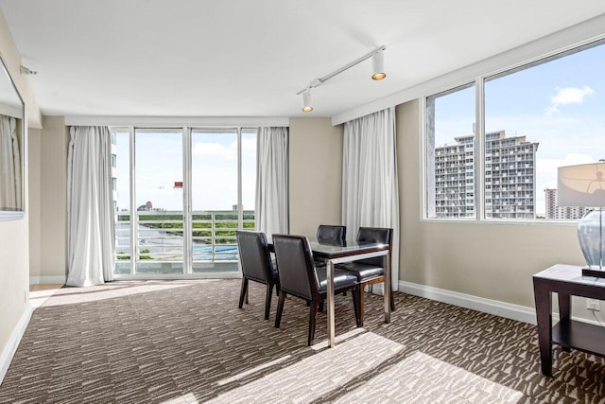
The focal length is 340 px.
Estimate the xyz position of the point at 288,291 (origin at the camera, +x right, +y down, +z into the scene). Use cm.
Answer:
(-12, 77, 294)

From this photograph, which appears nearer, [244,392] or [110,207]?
[244,392]

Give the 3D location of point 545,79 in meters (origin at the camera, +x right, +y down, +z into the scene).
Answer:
(2.17, -1.10, 3.06)

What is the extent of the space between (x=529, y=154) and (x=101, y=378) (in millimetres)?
3863

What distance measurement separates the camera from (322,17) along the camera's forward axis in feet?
8.18

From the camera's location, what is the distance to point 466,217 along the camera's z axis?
367 cm

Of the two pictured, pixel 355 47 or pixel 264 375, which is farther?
pixel 355 47

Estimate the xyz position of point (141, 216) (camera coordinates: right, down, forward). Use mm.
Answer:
(-2467, 217, 5250)

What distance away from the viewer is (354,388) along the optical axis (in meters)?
2.06

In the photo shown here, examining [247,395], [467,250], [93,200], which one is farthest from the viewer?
[93,200]

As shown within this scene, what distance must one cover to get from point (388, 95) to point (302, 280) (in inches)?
106

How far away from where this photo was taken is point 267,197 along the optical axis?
5246mm

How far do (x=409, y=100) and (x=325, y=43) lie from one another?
1.67 m

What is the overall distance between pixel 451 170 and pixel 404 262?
49.3 inches

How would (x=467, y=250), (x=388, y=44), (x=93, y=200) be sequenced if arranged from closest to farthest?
1. (x=388, y=44)
2. (x=467, y=250)
3. (x=93, y=200)

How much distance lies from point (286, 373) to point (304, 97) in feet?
8.95

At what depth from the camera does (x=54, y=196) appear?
4.97 meters

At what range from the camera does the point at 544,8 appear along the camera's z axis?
2.43 metres

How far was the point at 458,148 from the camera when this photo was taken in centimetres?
375

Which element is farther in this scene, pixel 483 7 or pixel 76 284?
pixel 76 284

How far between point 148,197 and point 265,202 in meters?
1.79

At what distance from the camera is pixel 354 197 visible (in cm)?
489

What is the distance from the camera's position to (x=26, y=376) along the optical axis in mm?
2248
